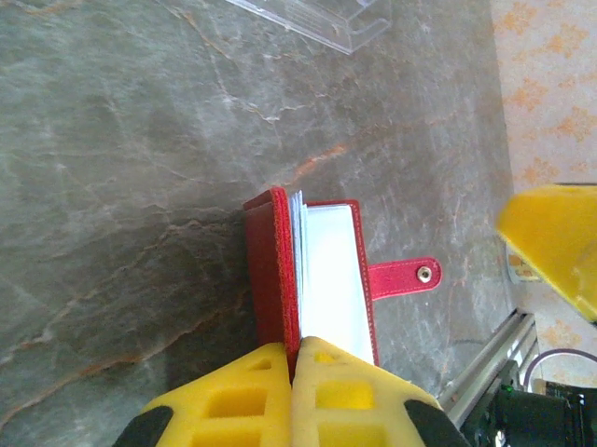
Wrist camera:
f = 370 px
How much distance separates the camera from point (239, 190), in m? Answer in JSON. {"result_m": 0.157}
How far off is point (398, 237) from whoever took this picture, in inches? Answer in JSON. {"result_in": 10.5}
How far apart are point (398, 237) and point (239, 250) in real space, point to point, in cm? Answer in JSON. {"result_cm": 15.2}
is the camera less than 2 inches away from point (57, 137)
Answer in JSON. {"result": false}
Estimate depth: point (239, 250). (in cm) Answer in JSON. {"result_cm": 15.3}
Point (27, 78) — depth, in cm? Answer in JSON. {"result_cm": 10.1}
